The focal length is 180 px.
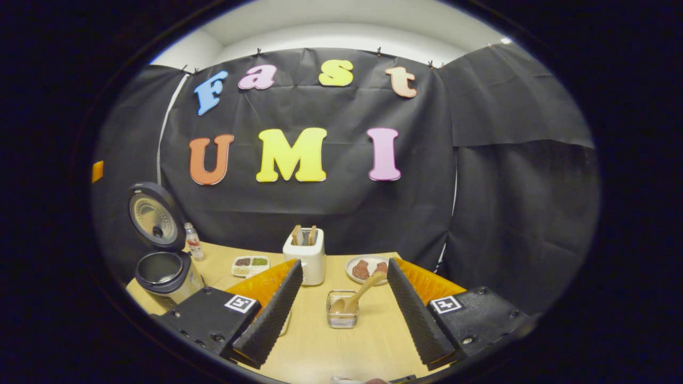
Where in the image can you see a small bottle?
[193, 242]

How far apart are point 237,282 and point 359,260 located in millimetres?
486

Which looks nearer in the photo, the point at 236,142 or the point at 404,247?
the point at 236,142

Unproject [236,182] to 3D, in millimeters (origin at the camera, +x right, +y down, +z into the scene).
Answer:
(-542, -80, 742)

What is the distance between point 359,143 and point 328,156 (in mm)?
171

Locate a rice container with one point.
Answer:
(285,322)

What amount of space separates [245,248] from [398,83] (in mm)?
1372

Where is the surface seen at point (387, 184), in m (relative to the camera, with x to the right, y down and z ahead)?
(0.211, -0.063, 0.825)

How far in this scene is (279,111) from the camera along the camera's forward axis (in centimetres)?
74.1

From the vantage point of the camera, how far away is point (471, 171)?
2.348ft

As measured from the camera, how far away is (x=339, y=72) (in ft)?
2.440

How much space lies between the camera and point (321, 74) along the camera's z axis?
734 mm

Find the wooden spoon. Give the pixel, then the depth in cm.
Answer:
(360,294), 30.2 cm

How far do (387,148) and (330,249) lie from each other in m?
0.645

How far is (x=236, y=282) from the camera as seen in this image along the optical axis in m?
0.437

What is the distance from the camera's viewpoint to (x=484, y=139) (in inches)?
23.39

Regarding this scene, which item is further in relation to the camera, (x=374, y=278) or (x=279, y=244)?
(x=279, y=244)

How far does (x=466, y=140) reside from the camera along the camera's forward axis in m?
0.720

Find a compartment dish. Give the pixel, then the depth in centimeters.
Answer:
(249, 265), 55.2 centimeters

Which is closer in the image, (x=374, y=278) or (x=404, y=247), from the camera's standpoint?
(x=374, y=278)

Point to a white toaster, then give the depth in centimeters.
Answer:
[304,255], 45.7 centimeters

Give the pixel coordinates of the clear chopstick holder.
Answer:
(341, 319)

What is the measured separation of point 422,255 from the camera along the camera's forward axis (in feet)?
2.882
